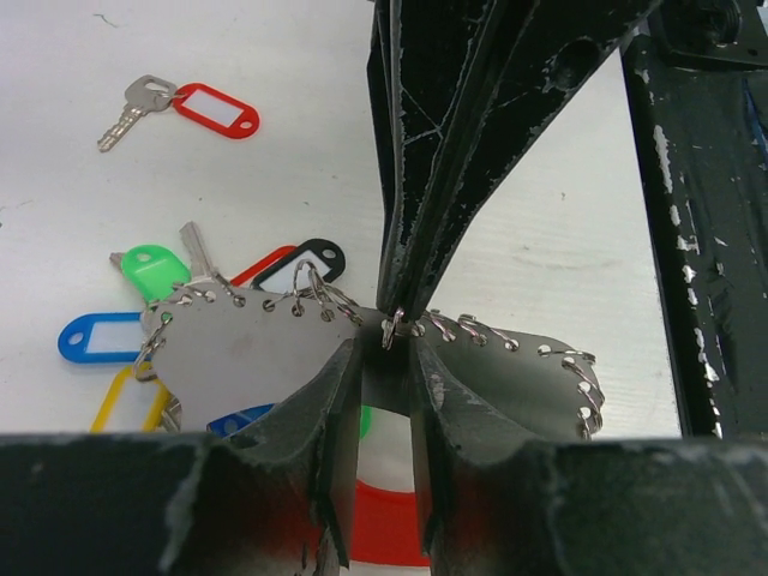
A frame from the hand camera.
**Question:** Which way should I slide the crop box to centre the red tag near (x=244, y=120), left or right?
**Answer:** left

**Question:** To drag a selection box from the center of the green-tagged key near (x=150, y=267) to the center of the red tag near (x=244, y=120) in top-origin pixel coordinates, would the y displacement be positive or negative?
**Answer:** negative

